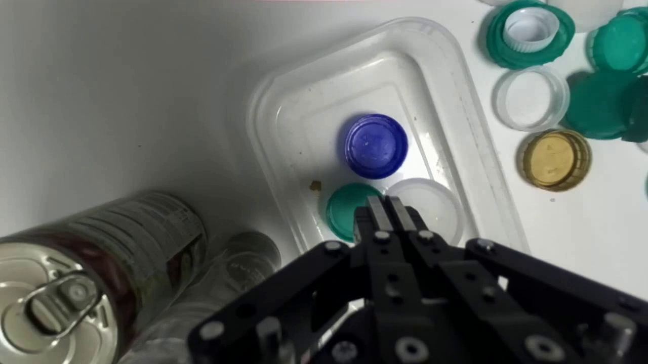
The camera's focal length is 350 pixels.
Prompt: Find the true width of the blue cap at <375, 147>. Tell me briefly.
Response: The breadth of the blue cap at <375, 147> is about 1.6 in.

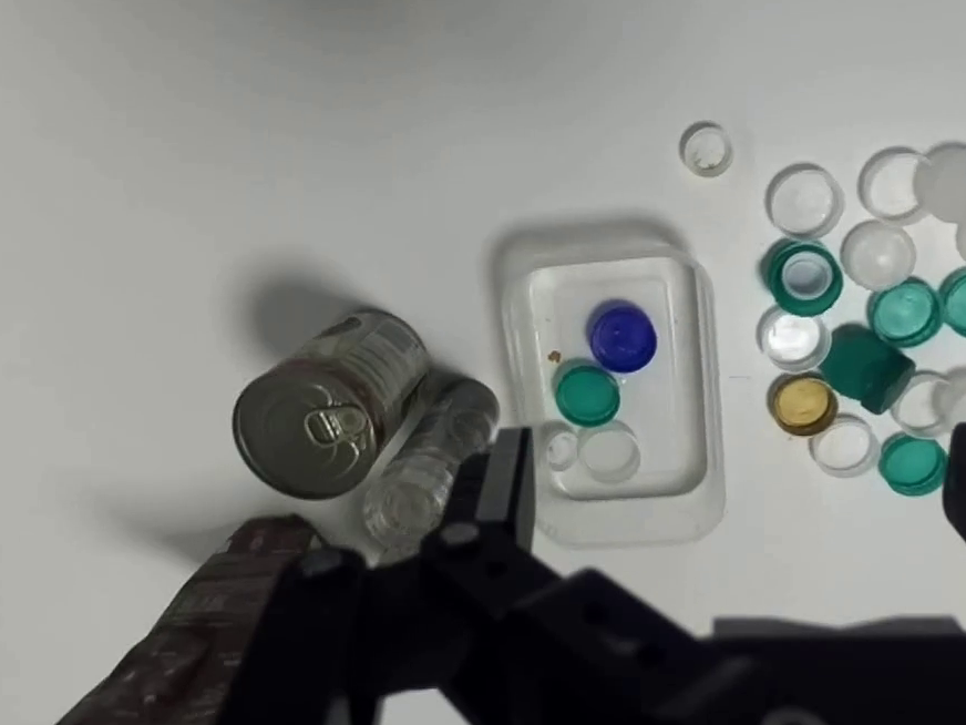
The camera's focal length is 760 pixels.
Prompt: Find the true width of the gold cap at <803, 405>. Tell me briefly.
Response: The breadth of the gold cap at <803, 405> is about 1.7 in.

